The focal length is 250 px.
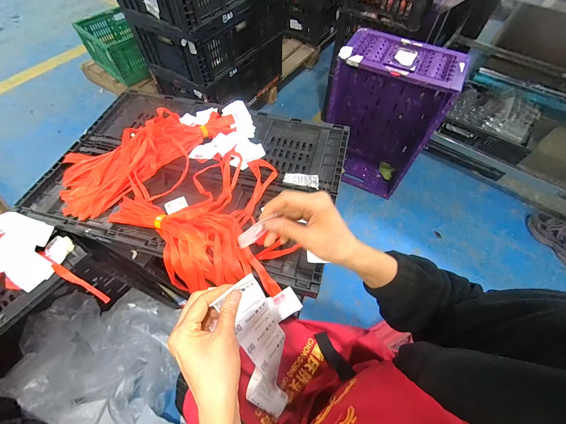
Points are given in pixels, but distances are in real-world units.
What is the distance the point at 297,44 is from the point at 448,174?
121.2 centimetres

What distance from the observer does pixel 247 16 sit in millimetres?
1078

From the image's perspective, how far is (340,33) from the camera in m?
1.150

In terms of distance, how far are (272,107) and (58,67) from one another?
4.937 ft

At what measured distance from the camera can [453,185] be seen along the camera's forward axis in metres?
1.307

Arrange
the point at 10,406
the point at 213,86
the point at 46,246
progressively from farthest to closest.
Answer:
1. the point at 213,86
2. the point at 10,406
3. the point at 46,246

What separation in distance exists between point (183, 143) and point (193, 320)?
0.389 metres

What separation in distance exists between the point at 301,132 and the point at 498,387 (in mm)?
538

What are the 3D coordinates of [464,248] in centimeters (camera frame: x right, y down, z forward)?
(80.0, 16.1, 112.4)

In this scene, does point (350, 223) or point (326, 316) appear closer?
point (326, 316)

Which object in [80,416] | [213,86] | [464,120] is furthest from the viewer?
[464,120]

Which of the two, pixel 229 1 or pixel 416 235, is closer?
pixel 229 1

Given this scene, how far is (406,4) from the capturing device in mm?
916

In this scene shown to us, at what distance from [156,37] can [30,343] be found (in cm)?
112.8

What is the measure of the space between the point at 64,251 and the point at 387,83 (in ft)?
3.765

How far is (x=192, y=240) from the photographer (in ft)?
1.380

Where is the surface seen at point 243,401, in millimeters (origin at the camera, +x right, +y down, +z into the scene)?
(-76, 366, 492)

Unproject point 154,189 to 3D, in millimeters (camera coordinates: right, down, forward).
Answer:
(-265, -47, 525)

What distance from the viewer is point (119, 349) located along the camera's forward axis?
75.6 centimetres

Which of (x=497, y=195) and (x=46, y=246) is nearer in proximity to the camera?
(x=46, y=246)

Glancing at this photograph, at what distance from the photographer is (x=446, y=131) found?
1.313 metres

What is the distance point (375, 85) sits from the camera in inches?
41.08

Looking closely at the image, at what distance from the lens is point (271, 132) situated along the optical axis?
605 millimetres
